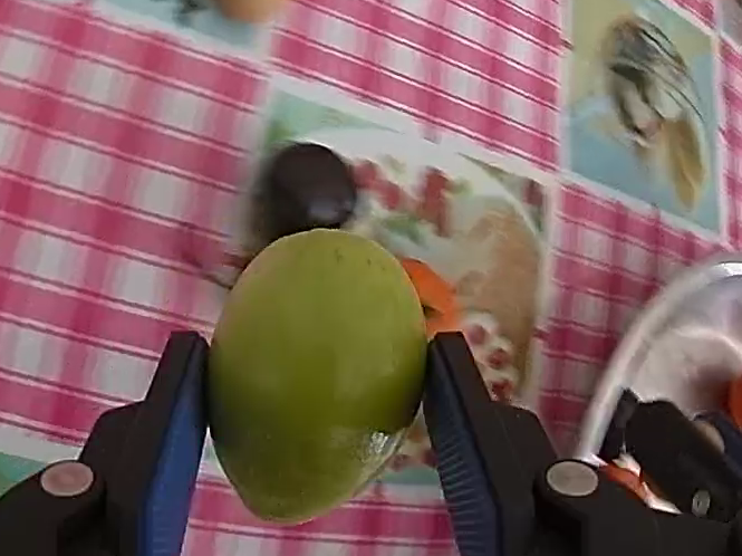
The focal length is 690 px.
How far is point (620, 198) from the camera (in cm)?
27.3
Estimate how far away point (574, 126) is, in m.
0.271
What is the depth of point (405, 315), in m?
0.113
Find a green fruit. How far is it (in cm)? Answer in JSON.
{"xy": [316, 354], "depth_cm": 10.5}
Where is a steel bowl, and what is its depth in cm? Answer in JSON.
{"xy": [732, 314], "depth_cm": 27.5}
